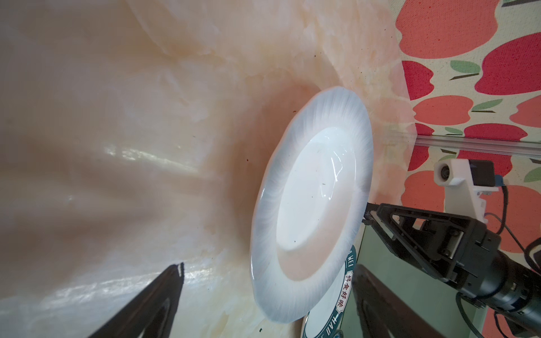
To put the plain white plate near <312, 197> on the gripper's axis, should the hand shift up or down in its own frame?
Down
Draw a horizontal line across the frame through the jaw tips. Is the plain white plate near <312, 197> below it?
No
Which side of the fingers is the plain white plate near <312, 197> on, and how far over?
Right: 5.5 centimetres
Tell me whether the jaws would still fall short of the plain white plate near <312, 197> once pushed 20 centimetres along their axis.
No
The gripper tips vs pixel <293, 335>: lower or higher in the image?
Higher
